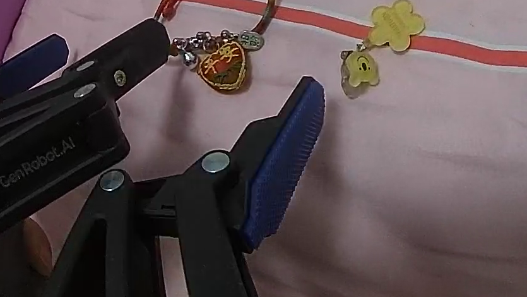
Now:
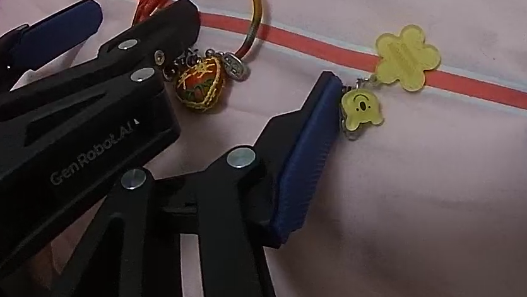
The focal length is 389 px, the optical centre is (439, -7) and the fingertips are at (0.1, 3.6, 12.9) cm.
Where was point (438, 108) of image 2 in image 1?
[426, 67]
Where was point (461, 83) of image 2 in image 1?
[444, 44]
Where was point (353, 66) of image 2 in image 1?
[353, 35]
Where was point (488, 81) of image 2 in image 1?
[467, 42]
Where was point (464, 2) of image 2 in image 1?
out of view
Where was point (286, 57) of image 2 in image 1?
[296, 31]
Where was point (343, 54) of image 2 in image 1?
[344, 25]
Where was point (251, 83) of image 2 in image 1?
[267, 56]
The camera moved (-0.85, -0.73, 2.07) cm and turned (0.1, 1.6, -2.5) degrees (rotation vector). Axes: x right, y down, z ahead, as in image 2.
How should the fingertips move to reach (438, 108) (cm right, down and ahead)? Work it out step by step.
Match in image 1: (426, 67)
Lens distortion: small
Corrected for the turn = (426, 67) rotated by (-0.1, -1.6, 2.5) degrees = (412, 67)
Parallax in y = 67 - 108 = -41 px
Pixels from centre = 67 - (-7) = 74 px
Depth = (focal length * move down - pixels from centre * move ahead) / parallax = (389 * (-0.73) - 74 * 2.07) / (-41) = (-283.97 - 153.18) / (-41) = -437.15 / (-41) = 10.7 cm
Right of the camera = (x - centre x) * depth / focal length = (438 - 439) * 10.7 / 389 = 0.0 cm
Down from the camera = (y - centre y) * depth / focal length = (108 - (-7)) * 10.7 / 389 = 3.2 cm
Offset = (right, down, depth) - fingertips = (0.0, 3.2, 10.7) - (0.1, 3.6, 12.9) = (-0.1, -0.4, -2.2) cm
Between the fingers? yes
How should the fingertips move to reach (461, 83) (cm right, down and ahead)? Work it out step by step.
Match in image 1: (444, 44)
Lens distortion: small
Corrected for the turn = (444, 44) rotated by (-0.1, -1.6, 2.5) degrees = (431, 45)
Parallax in y = 45 - 83 = -38 px
Pixels from centre = 45 - (-7) = 52 px
Depth = (focal length * move down - pixels from centre * move ahead) / parallax = (389 * (-0.73) - 52 * 2.07) / (-38) = (-283.97 - 107.64) / (-38) = -391.61 / (-38) = 10.3 cm
Right of the camera = (x - centre x) * depth / focal length = (461 - 439) * 10.3 / 389 = 0.6 cm
Down from the camera = (y - centre y) * depth / focal length = (83 - (-7)) * 10.3 / 389 = 2.4 cm
Offset = (right, down, depth) - fingertips = (0.6, 2.4, 10.3) - (0.1, 3.6, 12.9) = (0.5, -1.2, -2.6) cm
Between the fingers? no
